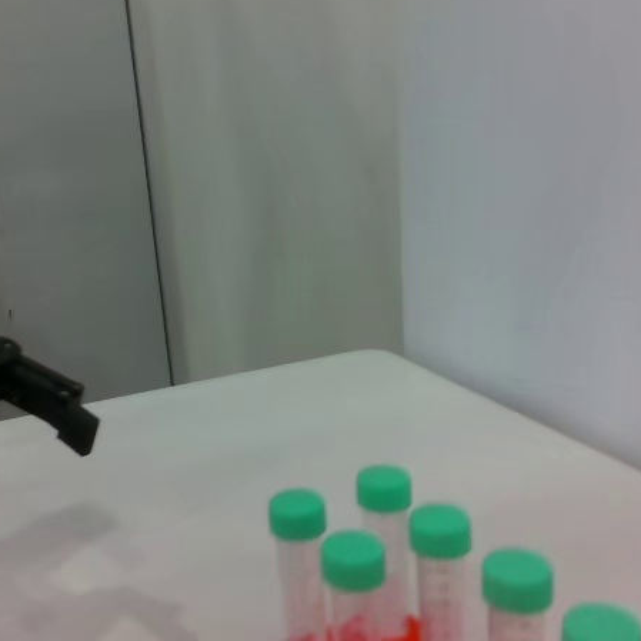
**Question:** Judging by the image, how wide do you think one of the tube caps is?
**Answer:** 0.019 metres

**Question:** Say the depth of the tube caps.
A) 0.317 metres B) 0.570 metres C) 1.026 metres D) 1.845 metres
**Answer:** A)

